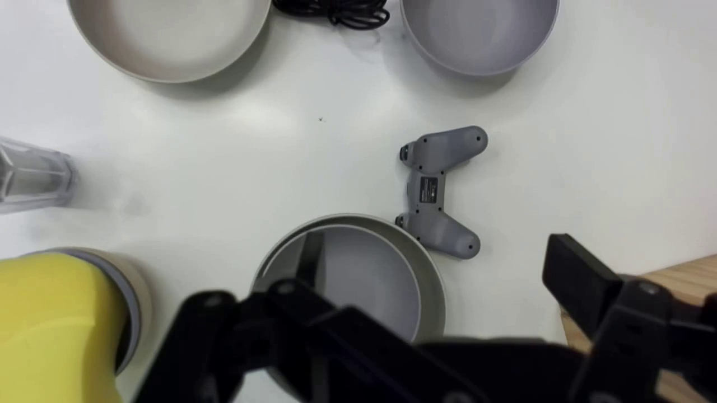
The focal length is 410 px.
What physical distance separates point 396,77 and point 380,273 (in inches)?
9.30

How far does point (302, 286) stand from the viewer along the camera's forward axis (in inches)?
4.59

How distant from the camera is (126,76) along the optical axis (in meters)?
0.483

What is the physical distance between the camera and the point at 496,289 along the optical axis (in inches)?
19.80

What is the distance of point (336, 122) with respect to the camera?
49.3 centimetres

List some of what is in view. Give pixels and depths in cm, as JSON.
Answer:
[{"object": "matching dark grey bowl", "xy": [483, 36], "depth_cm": 47.8}, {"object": "light taupe-grey large bowl", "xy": [431, 280], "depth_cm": 46.5}]

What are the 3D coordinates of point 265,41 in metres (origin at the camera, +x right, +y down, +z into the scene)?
(-0.113, -0.192, 0.489)

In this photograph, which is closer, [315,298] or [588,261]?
[315,298]

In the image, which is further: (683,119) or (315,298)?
(683,119)

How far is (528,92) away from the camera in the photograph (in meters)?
0.501

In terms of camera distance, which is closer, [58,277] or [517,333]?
[58,277]

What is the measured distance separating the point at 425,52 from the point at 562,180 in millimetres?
241

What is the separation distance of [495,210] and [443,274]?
0.101 m

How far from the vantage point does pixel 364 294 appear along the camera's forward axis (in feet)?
1.592

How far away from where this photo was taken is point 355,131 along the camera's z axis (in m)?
0.494

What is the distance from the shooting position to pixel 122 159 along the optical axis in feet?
1.587

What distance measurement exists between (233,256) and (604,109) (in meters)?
0.485

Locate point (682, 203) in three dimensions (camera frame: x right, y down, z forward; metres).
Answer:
(0.398, 0.001, 0.509)
